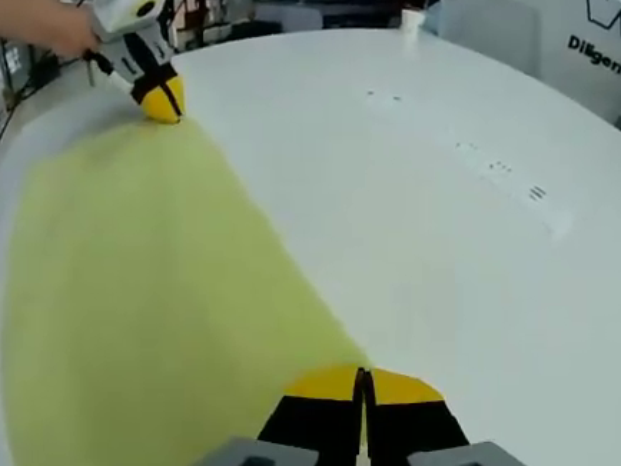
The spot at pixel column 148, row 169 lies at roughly 22.8 centimeters from the camera.
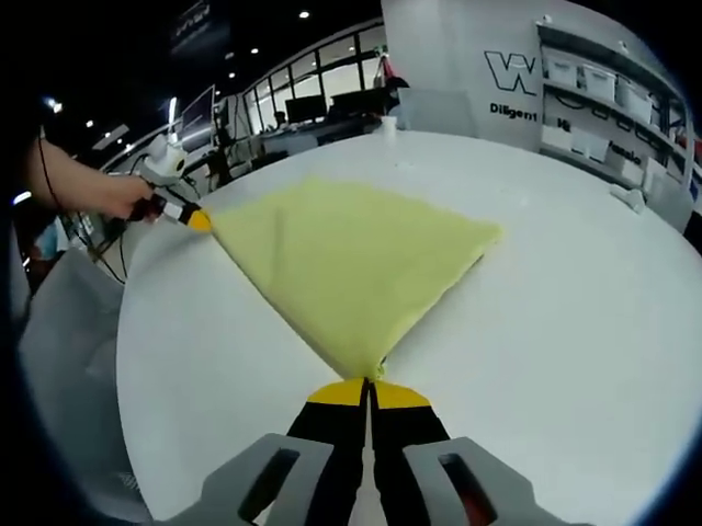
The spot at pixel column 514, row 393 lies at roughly 10.4 centimeters from the camera.
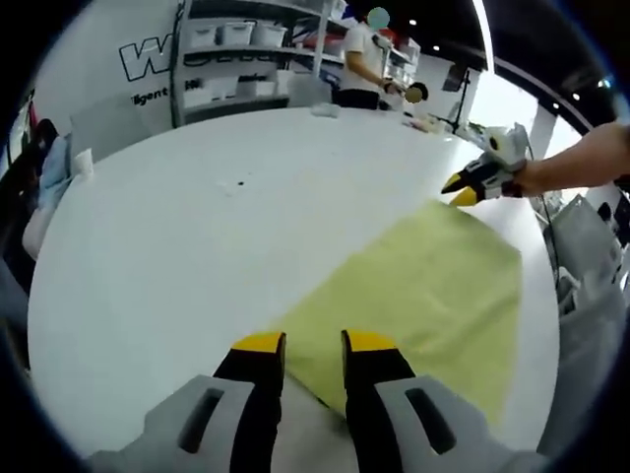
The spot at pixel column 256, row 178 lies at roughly 31.4 centimeters from the camera.
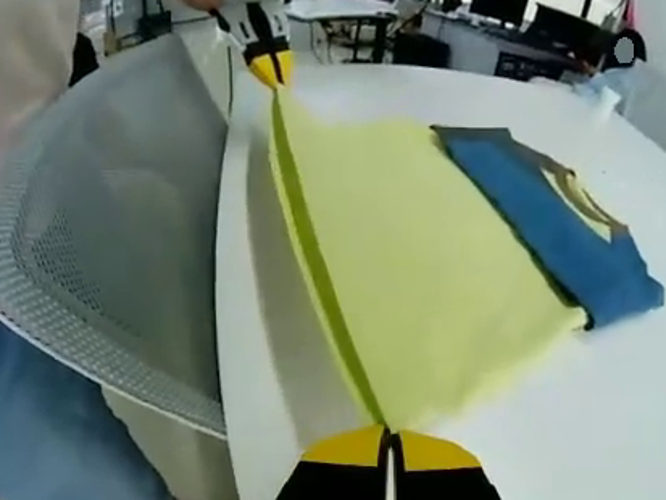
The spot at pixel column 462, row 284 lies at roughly 25.9 centimeters from the camera.
